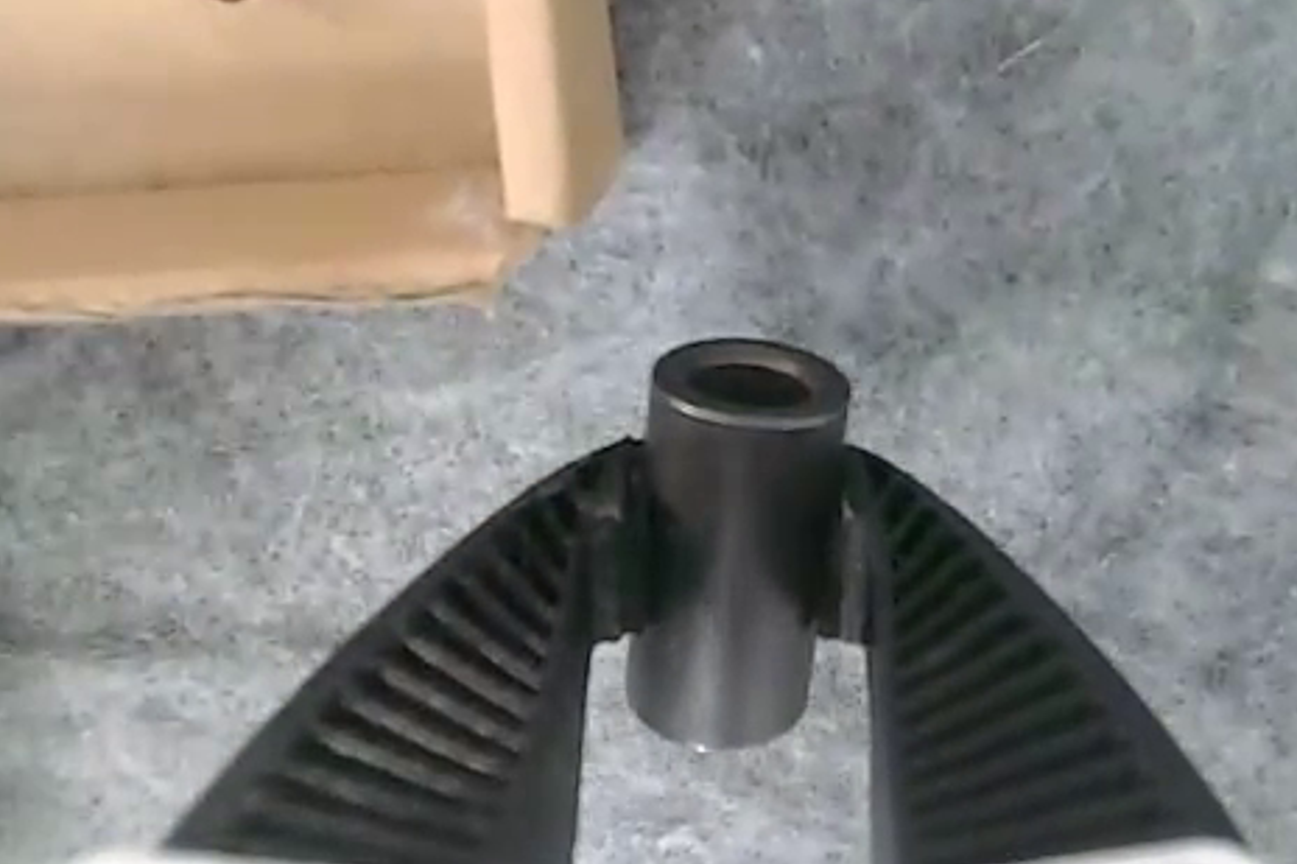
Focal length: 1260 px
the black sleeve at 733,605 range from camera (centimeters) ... 11.8
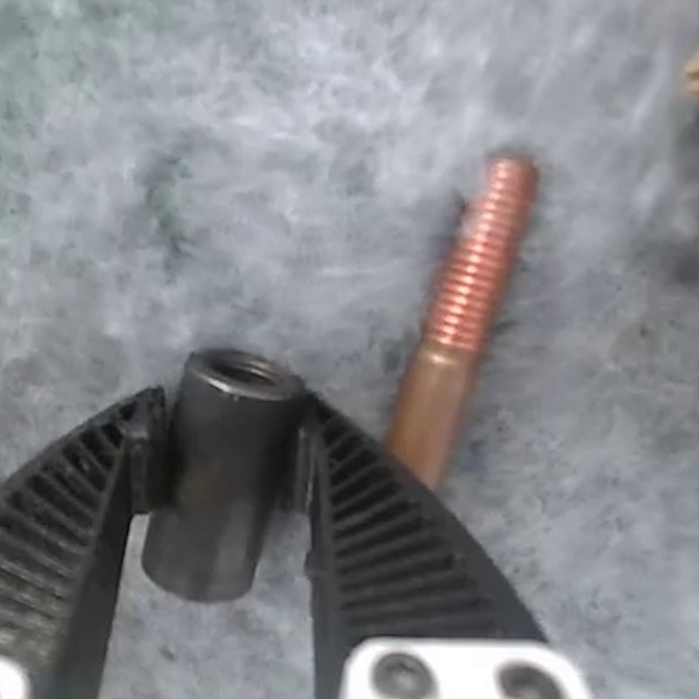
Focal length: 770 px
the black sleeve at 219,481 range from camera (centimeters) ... 11.3
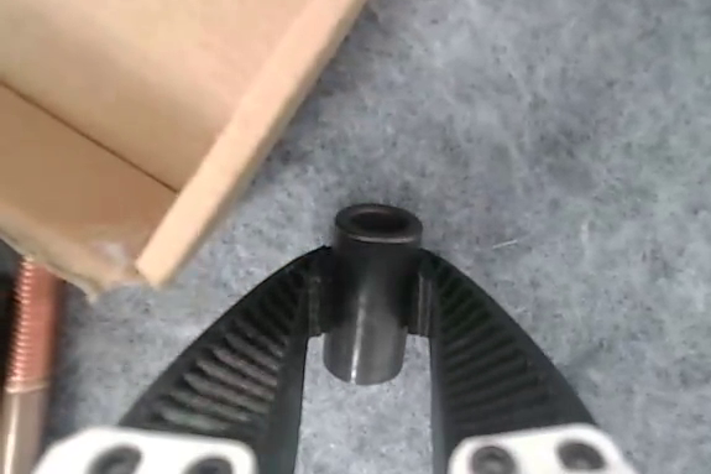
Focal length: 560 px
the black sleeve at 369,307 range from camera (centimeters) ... 11.1
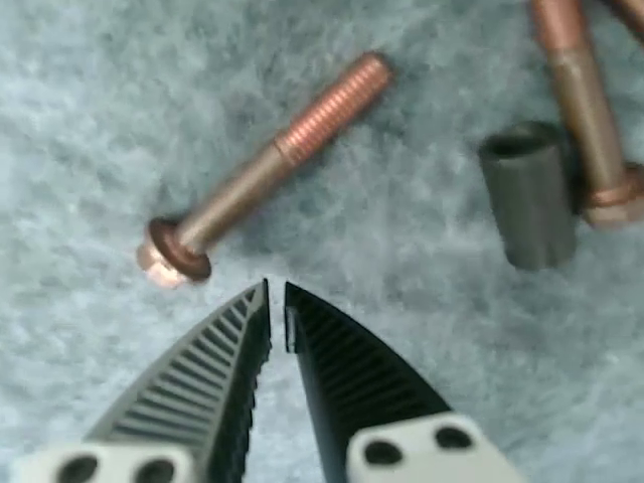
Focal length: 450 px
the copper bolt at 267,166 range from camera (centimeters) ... 11.1
